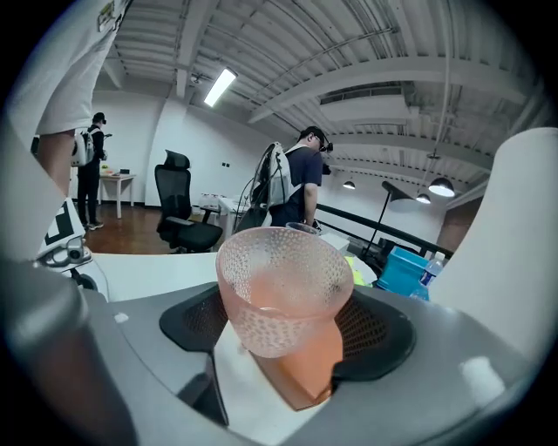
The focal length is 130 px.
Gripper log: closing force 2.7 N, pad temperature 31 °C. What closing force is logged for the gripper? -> The logged closing force is 2.7 N.
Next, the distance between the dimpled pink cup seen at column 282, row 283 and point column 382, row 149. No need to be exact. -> around 4554mm
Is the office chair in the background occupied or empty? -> empty
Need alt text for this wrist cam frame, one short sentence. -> A gripper holds a cup over a white table in a room where people wearing backpacks are standing.
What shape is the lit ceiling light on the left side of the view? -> a long rectangle
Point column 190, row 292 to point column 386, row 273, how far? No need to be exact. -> around 635mm
